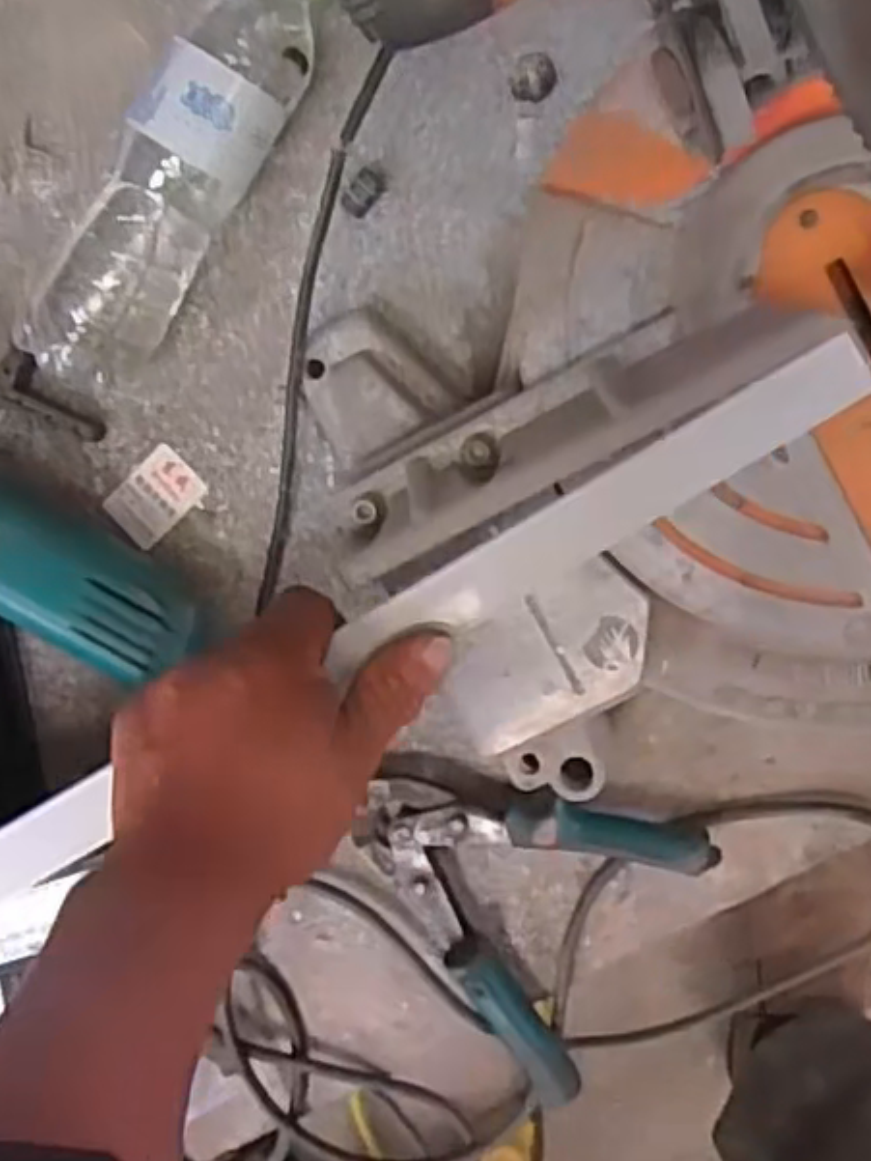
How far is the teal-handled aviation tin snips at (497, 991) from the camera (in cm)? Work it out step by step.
Edges: (394, 756), (564, 1103)
True size ≈ 19.7 cm
Size in the image = √((564 − 394)² + (1103 − 756)²) = 386 px
Focal length ≈ 1140 px
Distance from the camera = focal length × true size / size in the image = 1140 × 19.7 / 386 = 58.2 cm
